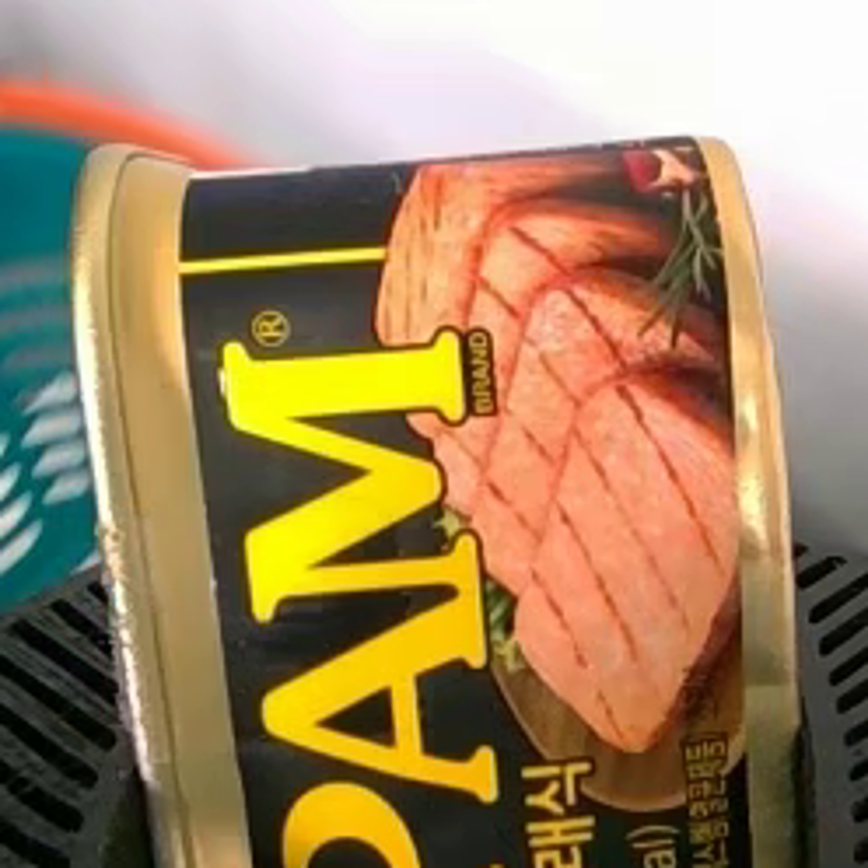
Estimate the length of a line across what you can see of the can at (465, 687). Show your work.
Actual span ≈ 4.6 cm
Edge pixels: (134, 726), (791, 650)
Span in the image = √((791 - 134)² + (726 - 650)²) = 661 px
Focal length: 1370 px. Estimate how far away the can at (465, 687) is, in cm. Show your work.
Depth = focal length × actual span / span in the image = 1370 × 4.6 / 661 = 9.5 cm
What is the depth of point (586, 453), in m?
0.096
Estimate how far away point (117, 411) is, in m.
0.092
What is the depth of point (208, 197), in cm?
9.5
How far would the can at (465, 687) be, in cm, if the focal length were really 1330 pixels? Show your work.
Depth = focal length × actual span / span in the image = 1330 × 4.6 / 661 = 9.3 cm
